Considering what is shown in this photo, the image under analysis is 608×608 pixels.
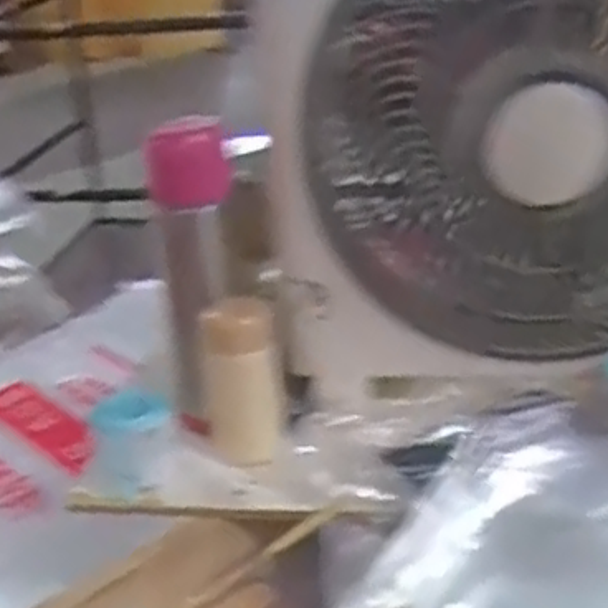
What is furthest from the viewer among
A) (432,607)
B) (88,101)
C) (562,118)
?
(88,101)

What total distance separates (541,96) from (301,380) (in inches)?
10.87

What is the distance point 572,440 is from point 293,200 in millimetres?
272

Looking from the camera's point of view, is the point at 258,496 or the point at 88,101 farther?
the point at 88,101

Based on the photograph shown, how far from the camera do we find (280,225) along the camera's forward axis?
0.766 m

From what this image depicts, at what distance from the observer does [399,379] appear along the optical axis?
778 millimetres

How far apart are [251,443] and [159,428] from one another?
0.072 metres

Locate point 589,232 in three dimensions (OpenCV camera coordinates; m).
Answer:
(0.199, -0.049, 0.700)

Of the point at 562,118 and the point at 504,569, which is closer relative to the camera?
the point at 504,569

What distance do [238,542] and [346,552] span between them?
10.5 cm

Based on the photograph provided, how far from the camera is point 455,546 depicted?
0.584 meters

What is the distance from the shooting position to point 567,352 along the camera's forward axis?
734 millimetres

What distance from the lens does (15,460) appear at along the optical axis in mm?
978

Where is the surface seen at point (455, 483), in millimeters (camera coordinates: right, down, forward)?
(96, 115, 620)

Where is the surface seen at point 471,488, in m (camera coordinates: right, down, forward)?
(0.106, 0.117, 0.617)

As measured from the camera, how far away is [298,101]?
702 millimetres

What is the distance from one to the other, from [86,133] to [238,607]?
1877 millimetres

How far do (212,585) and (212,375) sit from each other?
0.494ft

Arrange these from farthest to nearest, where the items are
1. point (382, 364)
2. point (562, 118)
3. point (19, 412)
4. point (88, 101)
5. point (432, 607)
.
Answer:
point (88, 101)
point (19, 412)
point (382, 364)
point (562, 118)
point (432, 607)

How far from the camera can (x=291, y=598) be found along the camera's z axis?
2.265ft

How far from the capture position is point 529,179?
670 millimetres

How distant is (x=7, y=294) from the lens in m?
1.360

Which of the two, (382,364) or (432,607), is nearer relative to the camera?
(432,607)
